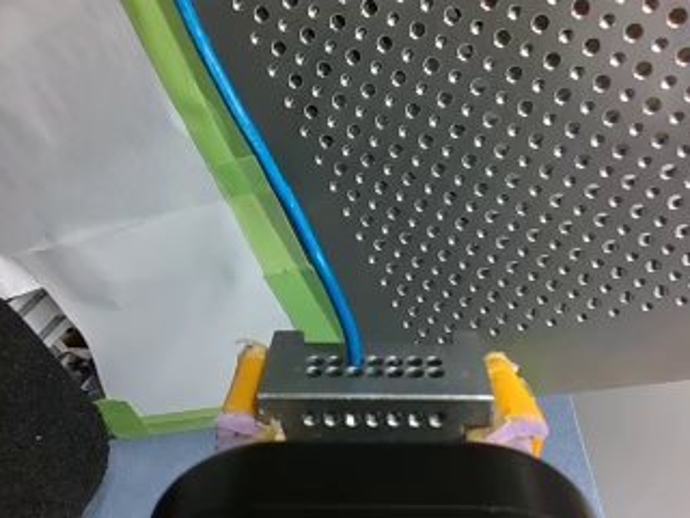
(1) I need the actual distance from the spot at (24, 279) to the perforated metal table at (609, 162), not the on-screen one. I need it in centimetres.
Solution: 52.5
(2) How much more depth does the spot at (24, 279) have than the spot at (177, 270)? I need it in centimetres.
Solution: 10.0
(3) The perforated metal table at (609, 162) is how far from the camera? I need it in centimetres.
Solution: 35.9
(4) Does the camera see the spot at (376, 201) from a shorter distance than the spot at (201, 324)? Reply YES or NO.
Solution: YES
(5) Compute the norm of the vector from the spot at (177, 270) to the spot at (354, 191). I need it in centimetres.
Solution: 18.0
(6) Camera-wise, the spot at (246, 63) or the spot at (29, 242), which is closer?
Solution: spot at (246, 63)
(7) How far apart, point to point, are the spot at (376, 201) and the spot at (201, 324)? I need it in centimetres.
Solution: 21.1
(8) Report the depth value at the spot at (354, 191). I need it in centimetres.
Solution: 42.4
